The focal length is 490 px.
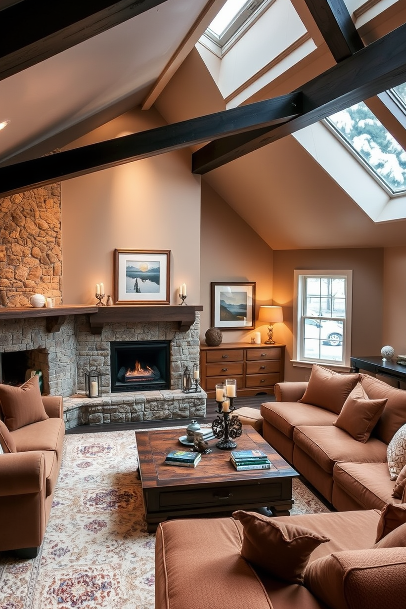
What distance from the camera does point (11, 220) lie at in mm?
5557

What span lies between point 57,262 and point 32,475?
137 inches

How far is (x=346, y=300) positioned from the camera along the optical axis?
7.00 meters

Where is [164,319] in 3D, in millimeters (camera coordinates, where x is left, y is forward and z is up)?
(497, 6261, -188)

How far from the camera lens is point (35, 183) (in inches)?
154

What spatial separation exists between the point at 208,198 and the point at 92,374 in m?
3.20

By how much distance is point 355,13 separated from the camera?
3386mm

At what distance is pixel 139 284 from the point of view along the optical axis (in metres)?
6.33

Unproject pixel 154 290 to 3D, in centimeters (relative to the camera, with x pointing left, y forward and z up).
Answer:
(64, 638, 18)

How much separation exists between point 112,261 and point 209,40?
276 centimetres

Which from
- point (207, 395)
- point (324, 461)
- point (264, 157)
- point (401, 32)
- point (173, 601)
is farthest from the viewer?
point (207, 395)

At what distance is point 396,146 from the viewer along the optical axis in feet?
16.4

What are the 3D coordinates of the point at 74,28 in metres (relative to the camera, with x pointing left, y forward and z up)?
(0.53, 2.01, 1.14)

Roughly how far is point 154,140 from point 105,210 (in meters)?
2.20

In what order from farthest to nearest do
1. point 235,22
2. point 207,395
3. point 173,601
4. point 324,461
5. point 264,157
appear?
point 207,395
point 264,157
point 235,22
point 324,461
point 173,601

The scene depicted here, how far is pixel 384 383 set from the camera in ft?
14.3

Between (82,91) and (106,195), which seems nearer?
(82,91)

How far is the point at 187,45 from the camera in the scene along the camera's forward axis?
454cm

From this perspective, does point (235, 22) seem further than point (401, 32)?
Yes

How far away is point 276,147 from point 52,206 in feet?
8.99

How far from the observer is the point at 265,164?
5857mm

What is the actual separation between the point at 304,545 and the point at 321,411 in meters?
3.00

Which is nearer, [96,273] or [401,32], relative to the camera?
[401,32]
